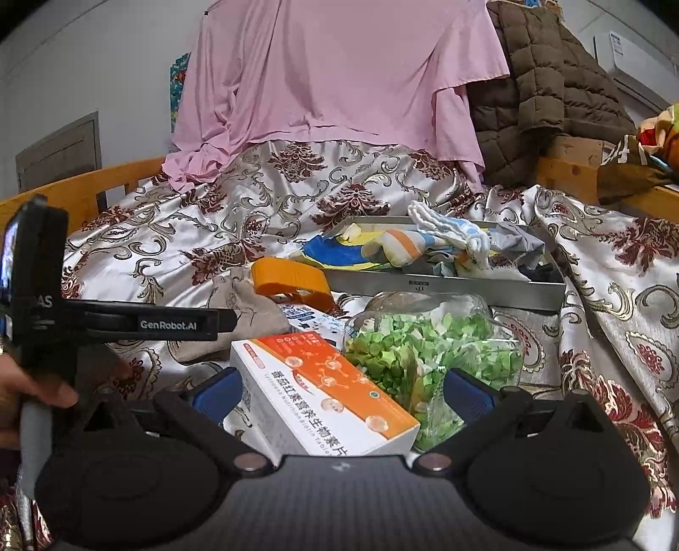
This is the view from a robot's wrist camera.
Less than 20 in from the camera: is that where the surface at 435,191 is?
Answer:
nope
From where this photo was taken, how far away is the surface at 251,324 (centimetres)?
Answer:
roughly 27.8 cm
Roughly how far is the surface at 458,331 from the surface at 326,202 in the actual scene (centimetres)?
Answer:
roughly 46.9 cm
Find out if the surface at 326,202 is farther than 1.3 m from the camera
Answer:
nope
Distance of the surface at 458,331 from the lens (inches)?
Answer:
roughly 9.9 in
